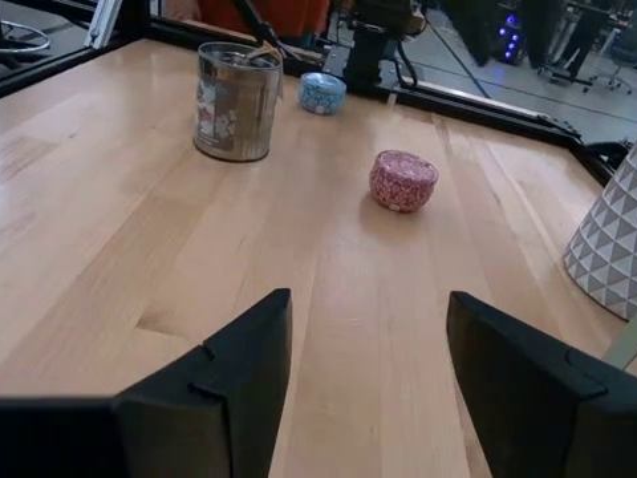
The surface at (366, 258) and the surface at (327, 335) are 91mm apart.
The estimated depth of the surface at (151, 191) from the camera is 352mm.
In this photo, of the surface at (366, 258) and the surface at (327, 335), the one closer to the camera is the surface at (327, 335).
In the comparison between the surface at (142, 52) and the surface at (25, 371), the closer to the camera is the surface at (25, 371).
The z-distance from the camera to the surface at (93, 306) is 251mm.
